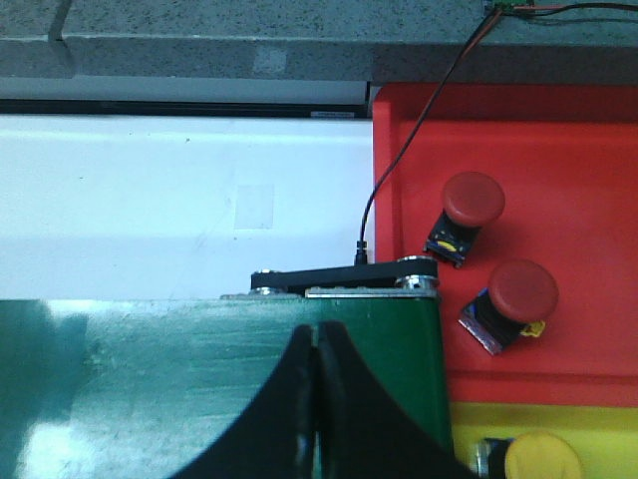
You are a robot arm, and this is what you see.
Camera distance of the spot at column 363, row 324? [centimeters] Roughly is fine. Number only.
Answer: 27
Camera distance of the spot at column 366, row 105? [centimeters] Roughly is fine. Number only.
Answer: 43
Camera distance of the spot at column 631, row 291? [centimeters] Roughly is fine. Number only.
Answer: 35
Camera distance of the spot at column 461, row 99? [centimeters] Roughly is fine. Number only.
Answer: 40
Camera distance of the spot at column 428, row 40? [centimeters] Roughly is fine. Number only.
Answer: 34
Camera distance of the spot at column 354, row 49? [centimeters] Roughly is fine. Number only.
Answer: 34
